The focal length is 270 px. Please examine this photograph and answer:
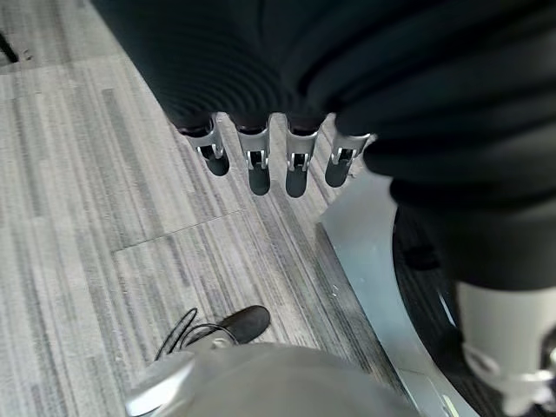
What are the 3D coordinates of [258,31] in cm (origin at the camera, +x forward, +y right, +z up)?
(5.4, -0.5, 3.8)

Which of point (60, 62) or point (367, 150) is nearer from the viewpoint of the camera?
point (367, 150)

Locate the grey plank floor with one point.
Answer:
[130,217]

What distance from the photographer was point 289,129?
130mm

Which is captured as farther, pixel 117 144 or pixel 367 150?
pixel 117 144

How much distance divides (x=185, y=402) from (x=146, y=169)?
527mm

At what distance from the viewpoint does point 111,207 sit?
56.8 centimetres

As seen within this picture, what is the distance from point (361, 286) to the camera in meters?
0.585

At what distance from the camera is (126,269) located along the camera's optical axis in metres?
0.541

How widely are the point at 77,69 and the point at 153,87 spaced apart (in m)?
0.778

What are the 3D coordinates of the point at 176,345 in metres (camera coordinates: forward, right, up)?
(0.521, -0.205, -0.232)

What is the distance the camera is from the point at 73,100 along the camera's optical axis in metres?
0.611

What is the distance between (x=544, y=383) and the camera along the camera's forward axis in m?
0.091

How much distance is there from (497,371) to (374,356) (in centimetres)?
56.4

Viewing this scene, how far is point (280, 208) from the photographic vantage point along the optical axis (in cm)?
64.2

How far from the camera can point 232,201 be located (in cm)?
62.1

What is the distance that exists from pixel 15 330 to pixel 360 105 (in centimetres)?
68.0

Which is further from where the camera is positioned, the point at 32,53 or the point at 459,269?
the point at 32,53
